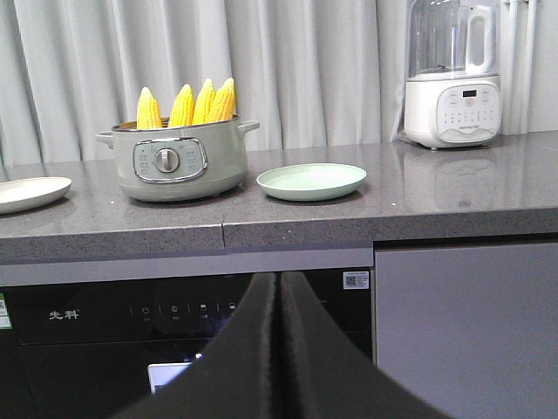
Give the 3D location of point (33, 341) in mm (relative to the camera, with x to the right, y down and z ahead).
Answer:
(-409, 239, 729)

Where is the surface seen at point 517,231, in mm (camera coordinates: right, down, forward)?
(344, 48, 631)

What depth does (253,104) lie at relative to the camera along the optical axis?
1.236 metres

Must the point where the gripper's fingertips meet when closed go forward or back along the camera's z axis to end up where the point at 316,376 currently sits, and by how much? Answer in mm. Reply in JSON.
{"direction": "back", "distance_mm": 50}

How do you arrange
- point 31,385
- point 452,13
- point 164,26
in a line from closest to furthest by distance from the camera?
point 31,385, point 452,13, point 164,26

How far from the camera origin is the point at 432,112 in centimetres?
101.2

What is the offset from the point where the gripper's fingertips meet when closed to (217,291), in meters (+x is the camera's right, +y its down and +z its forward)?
(-0.098, 0.118, 0.570)

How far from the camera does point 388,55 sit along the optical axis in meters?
1.179

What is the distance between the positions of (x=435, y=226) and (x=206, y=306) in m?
0.376

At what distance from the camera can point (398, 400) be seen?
0.064 meters

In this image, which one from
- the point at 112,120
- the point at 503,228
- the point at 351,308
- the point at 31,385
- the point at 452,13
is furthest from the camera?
the point at 112,120

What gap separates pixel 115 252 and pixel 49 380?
28.4cm

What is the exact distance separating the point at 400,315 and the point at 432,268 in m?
0.093

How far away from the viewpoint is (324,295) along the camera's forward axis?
686 mm

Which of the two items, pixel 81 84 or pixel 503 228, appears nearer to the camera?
pixel 503 228

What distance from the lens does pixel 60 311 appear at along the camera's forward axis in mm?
711

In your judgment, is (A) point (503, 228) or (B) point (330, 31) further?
(B) point (330, 31)

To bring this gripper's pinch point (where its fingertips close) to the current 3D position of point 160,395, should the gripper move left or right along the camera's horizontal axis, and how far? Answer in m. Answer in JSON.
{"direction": "left", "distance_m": 0.017}

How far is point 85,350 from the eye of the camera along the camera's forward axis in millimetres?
730

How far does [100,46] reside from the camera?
3.977 ft

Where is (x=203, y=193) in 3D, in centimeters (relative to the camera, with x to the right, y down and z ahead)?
(-13.1, -0.8, 75.1)

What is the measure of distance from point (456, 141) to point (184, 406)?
1.065 m

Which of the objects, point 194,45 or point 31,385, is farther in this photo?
point 194,45

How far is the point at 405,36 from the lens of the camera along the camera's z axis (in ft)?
3.770

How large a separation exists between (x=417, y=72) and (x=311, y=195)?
62.6cm

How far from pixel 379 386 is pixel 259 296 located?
3.9cm

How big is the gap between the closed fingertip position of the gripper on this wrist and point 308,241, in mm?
530
